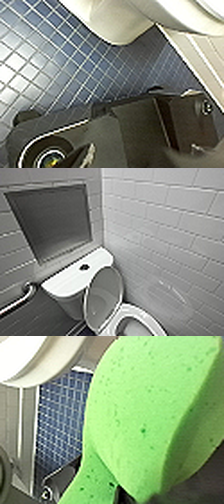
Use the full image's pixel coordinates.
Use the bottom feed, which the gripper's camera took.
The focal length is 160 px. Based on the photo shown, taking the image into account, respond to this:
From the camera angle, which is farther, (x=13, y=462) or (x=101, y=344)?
(x=13, y=462)

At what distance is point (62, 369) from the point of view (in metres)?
0.31

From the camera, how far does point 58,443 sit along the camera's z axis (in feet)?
3.12

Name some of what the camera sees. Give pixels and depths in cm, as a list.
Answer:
- blue floor [56, 420]: 93.0 cm

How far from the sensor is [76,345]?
0.27 meters

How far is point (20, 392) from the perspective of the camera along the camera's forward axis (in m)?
0.92

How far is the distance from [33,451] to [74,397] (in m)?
0.58

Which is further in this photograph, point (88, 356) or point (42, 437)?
point (42, 437)

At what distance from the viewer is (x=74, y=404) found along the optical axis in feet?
2.72

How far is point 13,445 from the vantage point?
0.98 m

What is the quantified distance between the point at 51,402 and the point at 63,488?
0.57 metres

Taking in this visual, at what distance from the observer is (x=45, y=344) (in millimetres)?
245

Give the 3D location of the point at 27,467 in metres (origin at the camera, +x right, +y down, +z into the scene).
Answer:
(-0.613, 0.346, 1.111)

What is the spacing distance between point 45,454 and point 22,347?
35.62 inches

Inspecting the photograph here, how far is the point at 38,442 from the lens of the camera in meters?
1.07

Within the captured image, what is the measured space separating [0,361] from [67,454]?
687 mm

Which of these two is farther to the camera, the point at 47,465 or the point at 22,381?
the point at 47,465

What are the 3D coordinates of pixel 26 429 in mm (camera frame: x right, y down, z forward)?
(-569, 66, 1014)
